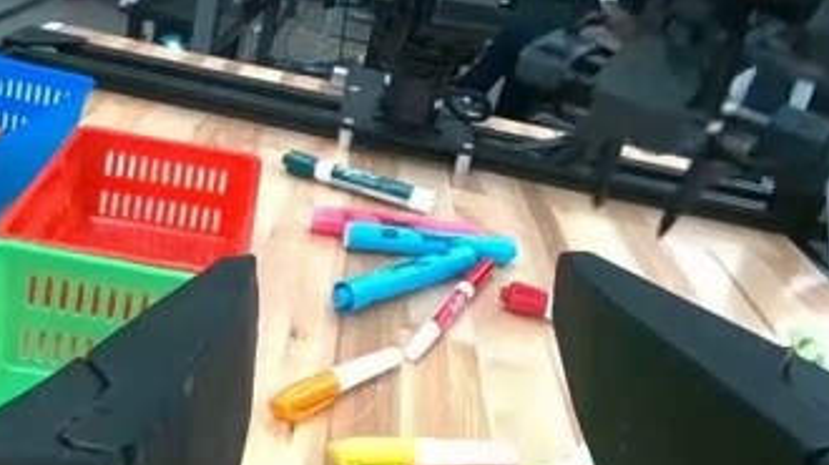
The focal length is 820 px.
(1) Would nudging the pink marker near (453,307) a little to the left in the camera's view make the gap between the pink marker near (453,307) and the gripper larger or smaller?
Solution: Smaller.
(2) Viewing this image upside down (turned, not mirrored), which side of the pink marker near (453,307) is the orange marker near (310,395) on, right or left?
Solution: Right.
